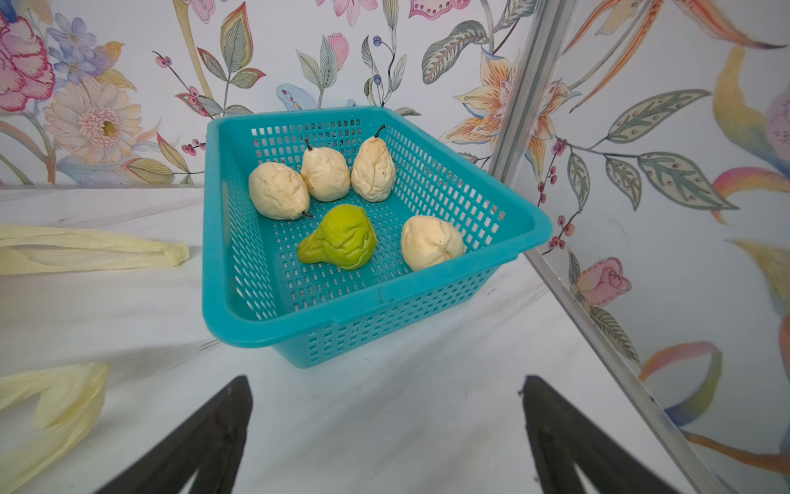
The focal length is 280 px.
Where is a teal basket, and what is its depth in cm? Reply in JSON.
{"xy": [319, 313], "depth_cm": 15.0}
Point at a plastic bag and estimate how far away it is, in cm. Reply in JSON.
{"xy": [75, 249], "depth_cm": 31.1}
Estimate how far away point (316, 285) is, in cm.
29.2
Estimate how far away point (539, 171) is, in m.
0.448
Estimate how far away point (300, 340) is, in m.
0.177
